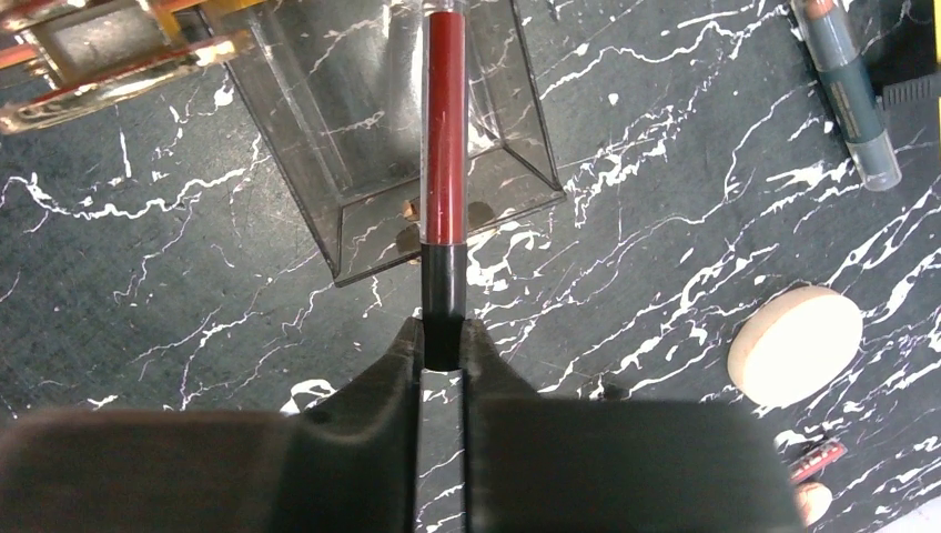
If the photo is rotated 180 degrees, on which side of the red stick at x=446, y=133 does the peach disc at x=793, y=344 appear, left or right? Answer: Left.
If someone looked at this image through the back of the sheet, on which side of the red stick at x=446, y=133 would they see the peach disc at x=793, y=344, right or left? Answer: Left.
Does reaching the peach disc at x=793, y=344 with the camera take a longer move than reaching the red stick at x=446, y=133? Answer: Yes.
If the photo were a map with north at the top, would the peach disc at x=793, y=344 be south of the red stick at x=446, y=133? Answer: Yes.
